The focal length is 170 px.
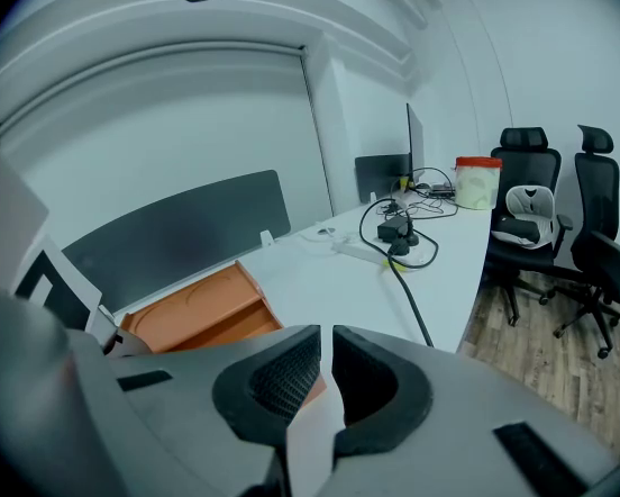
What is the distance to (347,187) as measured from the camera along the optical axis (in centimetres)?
90.0

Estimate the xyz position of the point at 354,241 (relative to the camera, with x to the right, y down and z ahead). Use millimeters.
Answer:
(107, -18, 398)

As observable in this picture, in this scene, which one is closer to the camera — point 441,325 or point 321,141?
point 441,325

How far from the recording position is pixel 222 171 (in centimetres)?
69.5

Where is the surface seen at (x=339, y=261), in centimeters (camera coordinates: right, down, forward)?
(7.0, 3.1, 39.6)

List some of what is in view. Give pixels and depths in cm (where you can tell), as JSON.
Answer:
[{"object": "white curved bench", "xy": [335, 271], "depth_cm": 36.3}, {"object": "wooden floor", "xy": [548, 339]}]

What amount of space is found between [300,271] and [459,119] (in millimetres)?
1737

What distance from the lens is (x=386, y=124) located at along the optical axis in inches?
37.43

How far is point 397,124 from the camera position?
101.5 cm

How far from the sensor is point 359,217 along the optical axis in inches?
26.76

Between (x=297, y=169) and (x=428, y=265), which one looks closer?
(x=428, y=265)

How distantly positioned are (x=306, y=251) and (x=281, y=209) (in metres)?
0.212

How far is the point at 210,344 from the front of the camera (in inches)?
8.05

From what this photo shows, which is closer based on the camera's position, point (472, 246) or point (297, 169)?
point (472, 246)

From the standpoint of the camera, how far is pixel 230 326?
0.217m

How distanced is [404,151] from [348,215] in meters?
0.932

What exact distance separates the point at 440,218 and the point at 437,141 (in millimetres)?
1253

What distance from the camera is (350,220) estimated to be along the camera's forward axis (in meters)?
0.675
